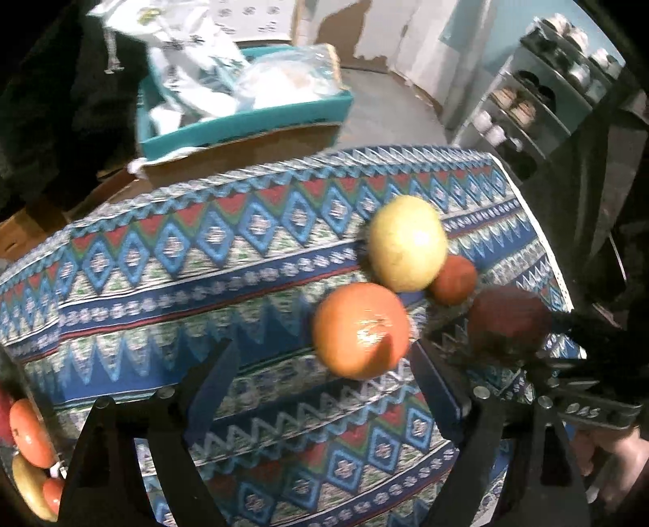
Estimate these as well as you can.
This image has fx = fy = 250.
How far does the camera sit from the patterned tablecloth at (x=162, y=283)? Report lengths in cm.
Roughly 16.1 cm.
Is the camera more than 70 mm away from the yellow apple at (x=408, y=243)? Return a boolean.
True
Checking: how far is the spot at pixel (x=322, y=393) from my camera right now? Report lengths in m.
Roughly 0.168 m from the viewpoint.
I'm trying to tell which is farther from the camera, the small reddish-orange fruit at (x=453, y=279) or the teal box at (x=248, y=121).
I'd go with the teal box.
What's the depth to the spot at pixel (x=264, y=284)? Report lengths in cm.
About 18.9 cm.
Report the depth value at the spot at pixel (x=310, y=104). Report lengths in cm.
Maybe 31.8 cm.
